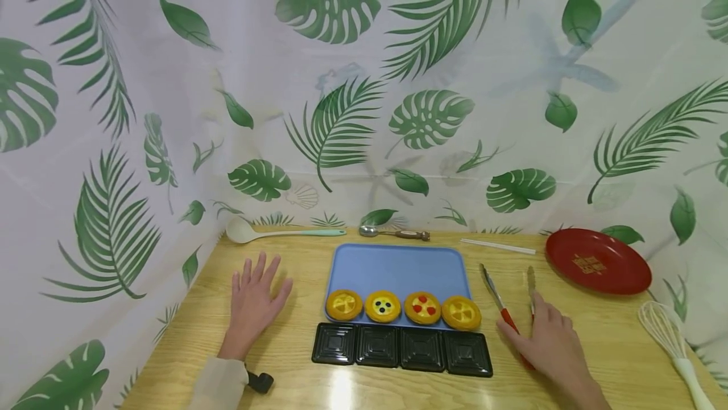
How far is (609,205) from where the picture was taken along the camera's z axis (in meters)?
0.665

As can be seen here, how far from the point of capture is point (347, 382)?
0.515 m

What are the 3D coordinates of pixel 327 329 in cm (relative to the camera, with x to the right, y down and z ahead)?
(-5.3, 27.3, 57.9)

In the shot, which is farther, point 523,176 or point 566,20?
point 523,176

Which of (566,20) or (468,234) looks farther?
(468,234)

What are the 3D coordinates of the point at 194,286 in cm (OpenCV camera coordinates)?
(-36.9, 21.0, 68.1)

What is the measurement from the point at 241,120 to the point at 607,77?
619 mm

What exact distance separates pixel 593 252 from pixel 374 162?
22.97 inches

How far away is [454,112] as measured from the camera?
532 mm

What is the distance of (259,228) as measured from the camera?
822mm

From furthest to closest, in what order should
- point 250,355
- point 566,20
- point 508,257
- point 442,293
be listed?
point 508,257 > point 442,293 > point 250,355 > point 566,20

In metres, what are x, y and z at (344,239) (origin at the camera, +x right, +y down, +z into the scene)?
(-0.025, 0.101, 0.770)

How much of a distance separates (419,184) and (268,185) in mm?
356

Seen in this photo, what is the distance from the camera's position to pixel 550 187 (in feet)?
2.085

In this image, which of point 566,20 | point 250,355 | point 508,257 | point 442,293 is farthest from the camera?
point 508,257

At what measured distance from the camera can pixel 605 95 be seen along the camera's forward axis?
48.4 cm

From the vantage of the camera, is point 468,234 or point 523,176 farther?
point 468,234

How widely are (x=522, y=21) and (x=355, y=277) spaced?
0.582 meters

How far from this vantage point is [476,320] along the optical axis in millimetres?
559

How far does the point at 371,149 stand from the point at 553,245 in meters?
0.514

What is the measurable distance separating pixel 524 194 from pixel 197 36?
2.325ft

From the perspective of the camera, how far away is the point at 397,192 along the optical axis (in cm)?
68.7

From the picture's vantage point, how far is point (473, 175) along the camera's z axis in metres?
0.635
